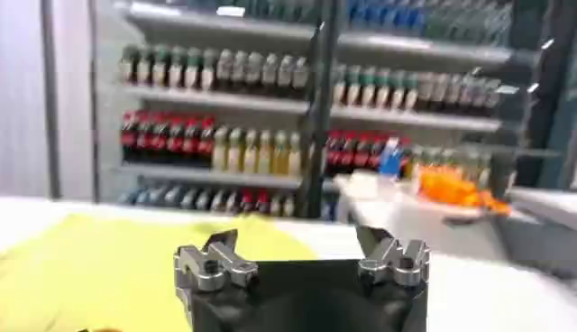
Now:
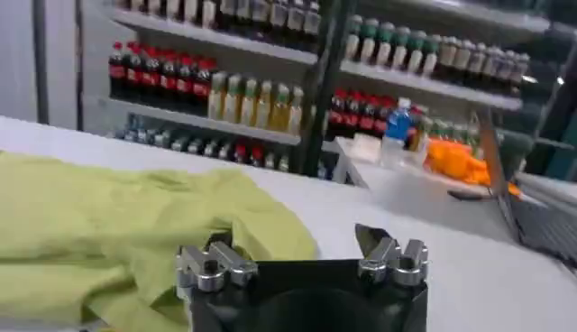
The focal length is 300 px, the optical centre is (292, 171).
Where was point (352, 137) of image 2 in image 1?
[349, 174]
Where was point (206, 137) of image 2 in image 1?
[213, 189]
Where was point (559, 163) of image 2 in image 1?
[549, 171]
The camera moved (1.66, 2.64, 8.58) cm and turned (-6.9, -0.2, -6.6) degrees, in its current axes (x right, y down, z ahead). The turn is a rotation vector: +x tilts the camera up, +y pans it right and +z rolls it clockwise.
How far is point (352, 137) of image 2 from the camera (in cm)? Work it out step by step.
Same point in image 1: (349, 174)
Lens distortion: small
With the camera's turn undone = (349, 174) rotated by (6.9, 0.2, 6.6) degrees = (352, 144)
Parallax in y = 144 − 137 = 7 px, too small to triangulate
Depth ≈ 139.0 cm
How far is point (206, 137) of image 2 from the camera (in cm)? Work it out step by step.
Same point in image 1: (213, 189)
Lens distortion: small
With the camera's turn undone = (213, 189) rotated by (6.9, 0.2, 6.6) degrees = (215, 144)
Parallax in x = 215 − 206 = 9 px, too small to triangulate
Depth ≈ 155.7 cm
